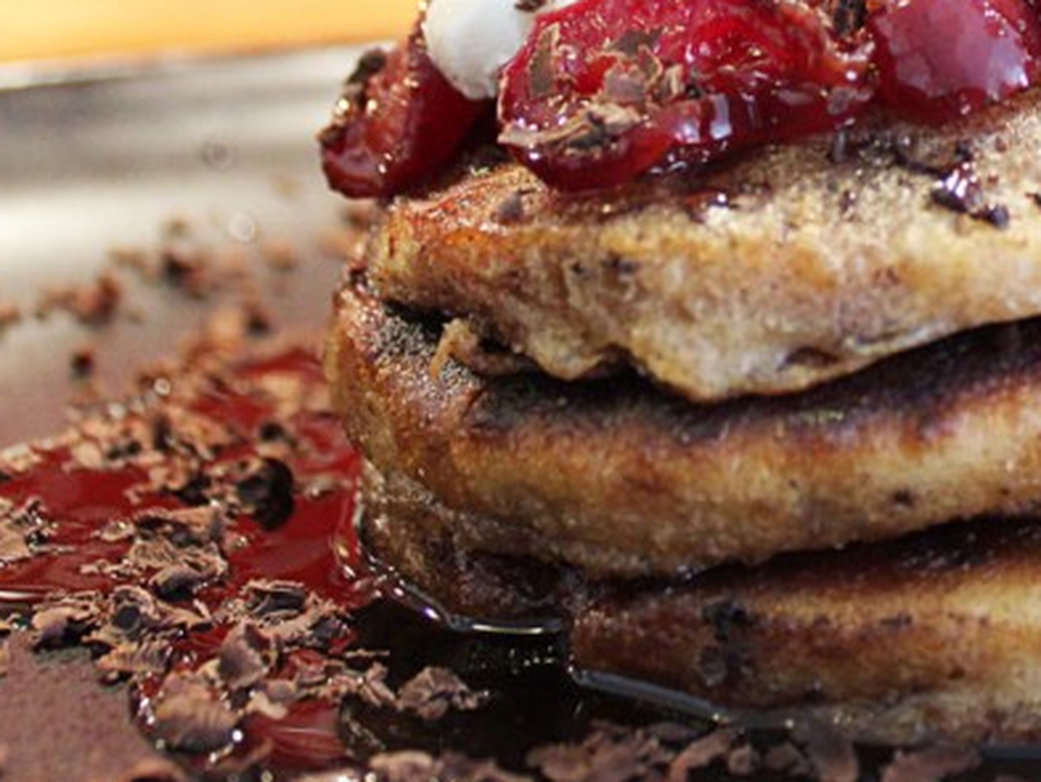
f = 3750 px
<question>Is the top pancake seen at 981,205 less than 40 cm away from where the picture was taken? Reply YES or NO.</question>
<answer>YES.</answer>
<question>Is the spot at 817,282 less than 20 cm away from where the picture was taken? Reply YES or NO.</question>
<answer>NO.</answer>
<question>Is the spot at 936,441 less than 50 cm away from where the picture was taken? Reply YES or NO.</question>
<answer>YES.</answer>
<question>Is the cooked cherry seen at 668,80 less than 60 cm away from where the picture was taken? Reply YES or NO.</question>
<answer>YES.</answer>
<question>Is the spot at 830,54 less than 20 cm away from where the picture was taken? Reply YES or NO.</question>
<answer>NO.</answer>
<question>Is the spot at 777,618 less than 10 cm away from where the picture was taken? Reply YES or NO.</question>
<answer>NO.</answer>
